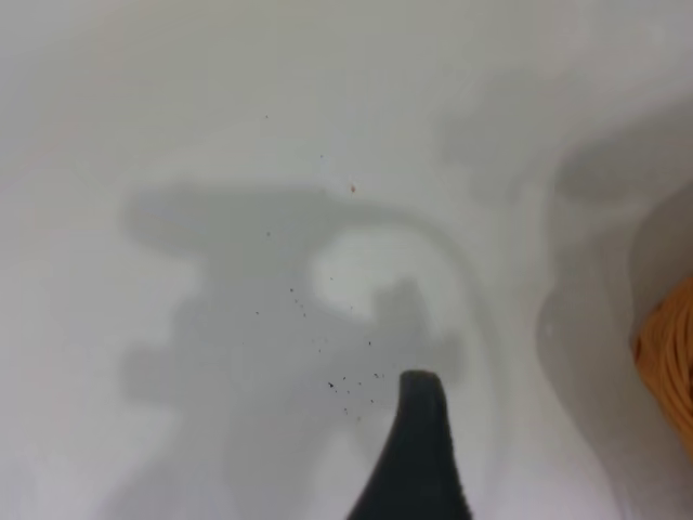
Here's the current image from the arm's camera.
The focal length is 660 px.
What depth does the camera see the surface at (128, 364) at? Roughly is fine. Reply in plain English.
The camera sees the surface at (128, 364) at a depth of 310 millimeters.

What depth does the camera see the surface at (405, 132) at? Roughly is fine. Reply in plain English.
The camera sees the surface at (405, 132) at a depth of 327 millimeters.

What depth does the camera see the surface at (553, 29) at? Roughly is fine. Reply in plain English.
The camera sees the surface at (553, 29) at a depth of 338 millimeters.

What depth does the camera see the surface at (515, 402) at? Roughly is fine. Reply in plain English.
The camera sees the surface at (515, 402) at a depth of 330 millimeters.

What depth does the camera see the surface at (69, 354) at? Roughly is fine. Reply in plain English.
The camera sees the surface at (69, 354) at a depth of 307 millimeters.

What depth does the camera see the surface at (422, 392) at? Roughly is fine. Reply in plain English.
The camera sees the surface at (422, 392) at a depth of 115 millimeters.

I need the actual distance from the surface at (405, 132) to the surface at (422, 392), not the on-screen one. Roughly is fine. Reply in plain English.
From the surface at (405, 132) to the surface at (422, 392) it is 230 millimeters.

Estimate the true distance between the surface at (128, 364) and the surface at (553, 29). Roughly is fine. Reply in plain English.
The vector from the surface at (128, 364) to the surface at (553, 29) has a length of 265 millimeters.

